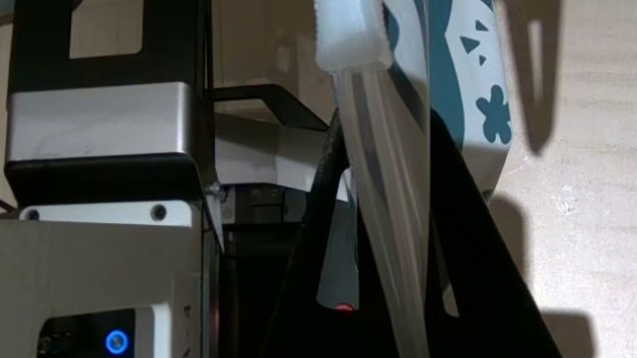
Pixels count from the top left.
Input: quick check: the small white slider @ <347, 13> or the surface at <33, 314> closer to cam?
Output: small white slider @ <347, 13>
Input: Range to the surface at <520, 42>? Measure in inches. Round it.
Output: 11
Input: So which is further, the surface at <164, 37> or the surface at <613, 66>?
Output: surface at <164, 37>
